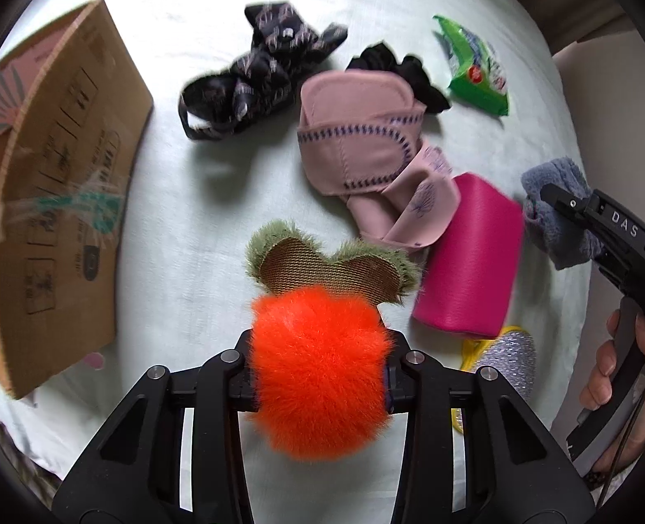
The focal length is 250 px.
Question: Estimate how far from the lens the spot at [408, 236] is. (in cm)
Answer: Approximately 13.9 cm.

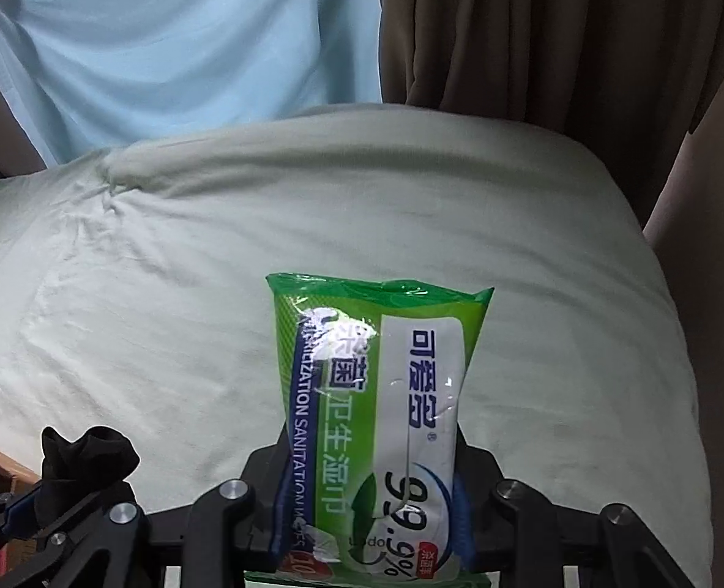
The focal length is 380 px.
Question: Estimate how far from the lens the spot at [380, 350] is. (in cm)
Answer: Approximately 8.8 cm.

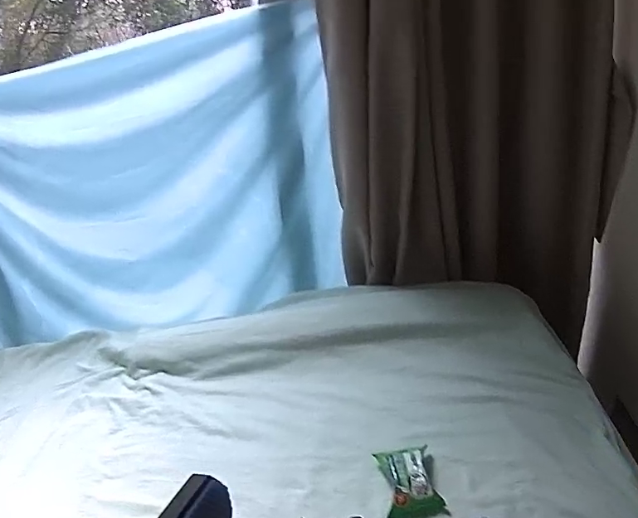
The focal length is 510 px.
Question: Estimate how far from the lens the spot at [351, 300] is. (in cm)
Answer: Approximately 91.3 cm.

